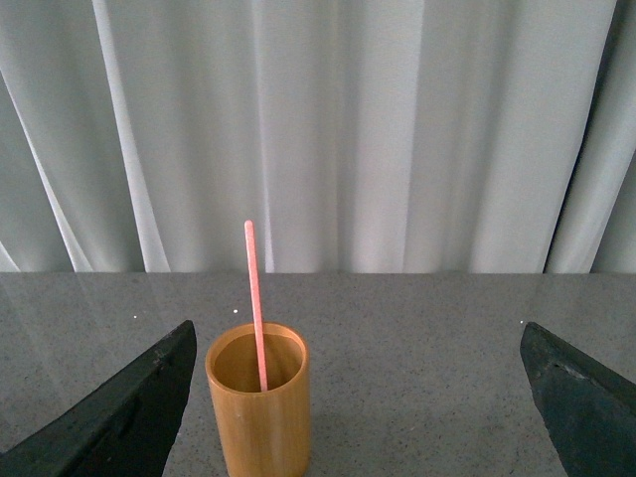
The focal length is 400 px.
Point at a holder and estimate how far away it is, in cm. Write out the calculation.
Position in the image: (259, 407)
Endpoints: (212, 400), (308, 399)
Size in the image = sqrt((308 - 212)^2 + (400 - 399)^2) = 96 px
Actual size ≈ 7.2 cm
Distance = focal length * actual size / size in the image = 400 * 7.2 / 96 = 30.0 cm
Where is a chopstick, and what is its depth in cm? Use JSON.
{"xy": [255, 299], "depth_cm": 32.5}
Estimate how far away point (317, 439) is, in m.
0.385
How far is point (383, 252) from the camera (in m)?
0.620
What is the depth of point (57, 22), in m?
0.487
